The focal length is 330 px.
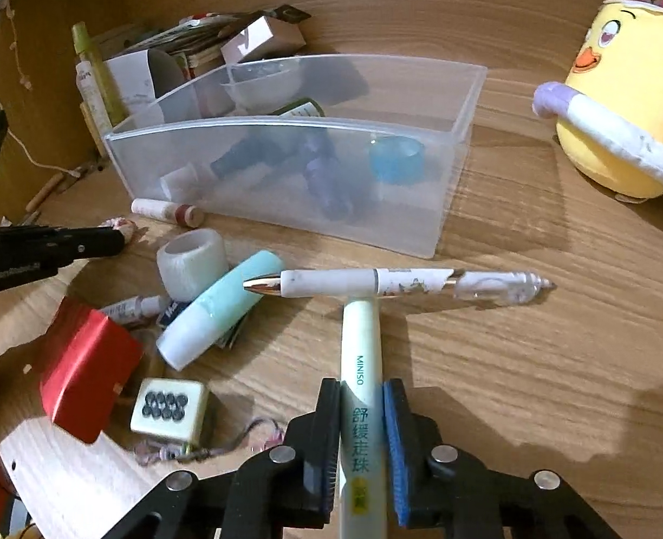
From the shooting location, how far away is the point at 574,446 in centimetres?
9.4

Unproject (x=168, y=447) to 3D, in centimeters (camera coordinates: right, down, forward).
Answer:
(-7.0, 7.1, 11.3)

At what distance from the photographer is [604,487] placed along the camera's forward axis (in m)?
0.077

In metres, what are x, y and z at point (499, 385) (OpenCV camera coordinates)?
(0.069, 0.047, 0.119)

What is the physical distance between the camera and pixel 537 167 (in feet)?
0.763

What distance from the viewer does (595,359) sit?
117mm

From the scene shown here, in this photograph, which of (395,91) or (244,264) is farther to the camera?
(395,91)

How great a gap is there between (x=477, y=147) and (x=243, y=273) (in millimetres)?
226

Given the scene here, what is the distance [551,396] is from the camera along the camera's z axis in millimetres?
111

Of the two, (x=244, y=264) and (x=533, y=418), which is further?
(x=244, y=264)

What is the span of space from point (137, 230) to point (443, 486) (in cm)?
27.1

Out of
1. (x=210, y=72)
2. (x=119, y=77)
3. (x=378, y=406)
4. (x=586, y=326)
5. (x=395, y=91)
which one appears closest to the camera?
(x=378, y=406)

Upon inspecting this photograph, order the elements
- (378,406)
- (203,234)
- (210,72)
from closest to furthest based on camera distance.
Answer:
(378,406) < (203,234) < (210,72)

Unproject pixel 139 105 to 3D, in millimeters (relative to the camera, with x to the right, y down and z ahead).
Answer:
(-245, -214, 338)

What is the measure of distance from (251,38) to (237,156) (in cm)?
24.3

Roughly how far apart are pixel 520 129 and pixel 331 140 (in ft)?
0.840

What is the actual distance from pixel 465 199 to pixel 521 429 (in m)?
0.152

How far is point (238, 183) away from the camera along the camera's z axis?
7.64 inches

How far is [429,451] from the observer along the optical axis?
2.88 inches

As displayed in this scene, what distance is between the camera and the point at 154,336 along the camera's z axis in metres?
0.150

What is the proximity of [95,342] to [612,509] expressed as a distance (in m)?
0.227

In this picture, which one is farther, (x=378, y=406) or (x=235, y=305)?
(x=235, y=305)

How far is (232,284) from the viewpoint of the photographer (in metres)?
0.151
